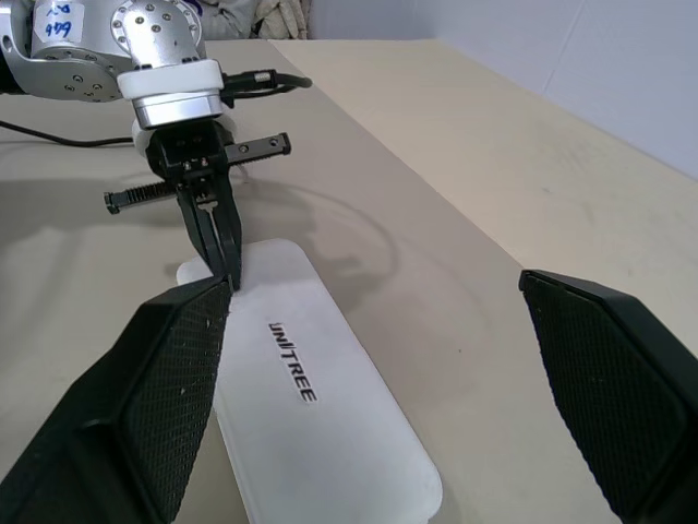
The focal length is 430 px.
Please compute the straight-line distance between the surface at [254, 485] and the surface at [252, 347]. [cm]

8.0 centimeters.

Tell me how far into the scene the surface at [465, 430] sits, measured from the camera. [cm]

24.0 centimeters.

Along the viewing direction, how far away is the surface at [593, 269]? [cm]

38.3 centimeters.

Please compute the straight-line distance between the surface at [465, 430] and the surface at [593, 269]. [cm]

23.1 centimeters.

